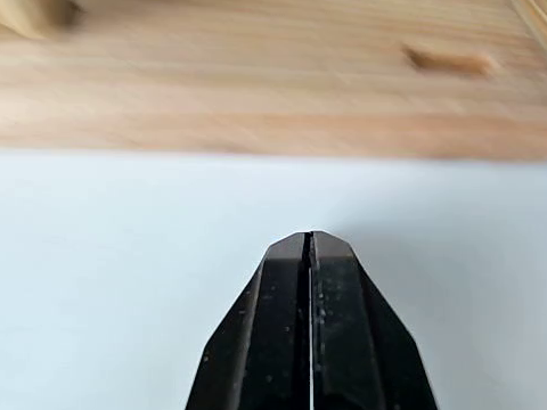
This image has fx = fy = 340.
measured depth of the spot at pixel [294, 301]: 6.4 centimeters
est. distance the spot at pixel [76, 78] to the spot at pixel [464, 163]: 14.5 centimeters
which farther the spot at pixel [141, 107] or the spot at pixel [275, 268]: the spot at pixel [141, 107]
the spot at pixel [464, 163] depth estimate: 14.4 centimeters
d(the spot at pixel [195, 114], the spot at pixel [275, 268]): 6.3 centimeters
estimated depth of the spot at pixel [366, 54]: 12.3 centimeters
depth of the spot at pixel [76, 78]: 10.6 centimeters
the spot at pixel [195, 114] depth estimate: 11.2 centimeters
